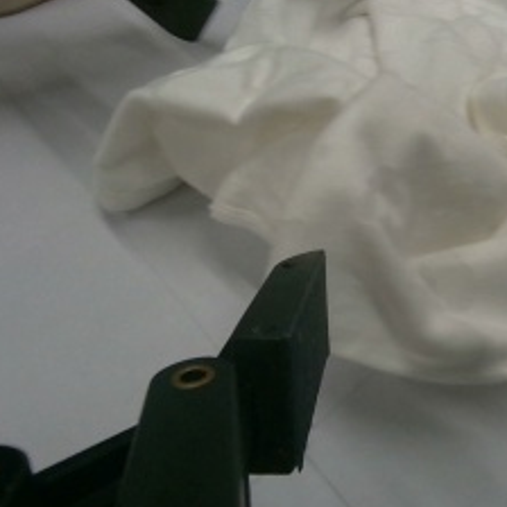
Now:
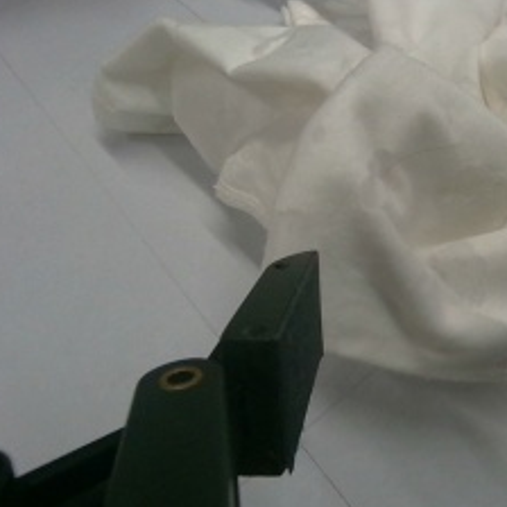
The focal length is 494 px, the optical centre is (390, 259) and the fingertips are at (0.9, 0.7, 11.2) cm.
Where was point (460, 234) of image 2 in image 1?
[449, 244]
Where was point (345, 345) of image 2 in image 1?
[341, 347]
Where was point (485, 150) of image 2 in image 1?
[474, 168]
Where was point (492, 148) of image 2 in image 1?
[480, 167]
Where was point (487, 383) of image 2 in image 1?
[473, 386]
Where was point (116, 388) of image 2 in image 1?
[130, 404]
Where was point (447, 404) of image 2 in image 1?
[438, 408]
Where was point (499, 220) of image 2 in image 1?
[484, 232]
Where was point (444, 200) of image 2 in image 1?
[436, 213]
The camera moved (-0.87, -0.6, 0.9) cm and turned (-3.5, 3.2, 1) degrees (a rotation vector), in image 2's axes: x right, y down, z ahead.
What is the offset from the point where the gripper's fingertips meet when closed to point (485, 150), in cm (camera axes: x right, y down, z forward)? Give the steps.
In image 1: (474, 168)
Lens distortion: small
Corrected for the turn = (474, 168) rotated by (3.5, -3.2, -1) degrees = (445, 136)
Parallax in x = 445 - 485 = -40 px
Pixels from centre = 445 - 390 = 55 px
Depth = (focal length · move right - pixels from centre · move ahead) / parallax = (494 · (-0.87) - 55 · 0.9) / (-40) = (-429.78 - 49.5) / (-40) = -479.28 / (-40) = 12.0 cm
Right of the camera = (x - centre x) · depth / focal length = (485 - 390) · 12.0 / 494 = 2.3 cm
Down from the camera = (y - centre y) · depth / focal length = (150 - 259) · 12.0 / 494 = -2.6 cm
Offset = (right, down, depth) - fingertips = (2.3, -2.6, 12.0) - (0.9, 0.7, 11.2) = (1.4, -3.3, 0.8) cm
Would closing now pinch that exact spot? no
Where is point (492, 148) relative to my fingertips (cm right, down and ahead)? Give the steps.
In image 1: (480, 167)
Lens distortion: small
Corrected for the turn = (480, 167) rotated by (3.5, -3.2, -1) degrees = (451, 135)
Parallax in x = 451 - 492 = -41 px
Pixels from centre = 451 - 390 = 61 px
Depth = (focal length · move right - pixels from centre · move ahead) / parallax = (494 · (-0.87) - 61 · 0.9) / (-41) = (-429.78 - 54.9) / (-41) = -484.68 / (-41) = 11.8 cm
Right of the camera = (x - centre x) · depth / focal length = (492 - 390) · 11.8 / 494 = 2.4 cm
Down from the camera = (y - centre y) · depth / focal length = (148 - 259) · 11.8 / 494 = -2.7 cm
Offset = (right, down, depth) - fingertips = (2.4, -2.7, 11.8) - (0.9, 0.7, 11.2) = (1.5, -3.4, 0.6) cm
Would closing now pinch that exact spot? no
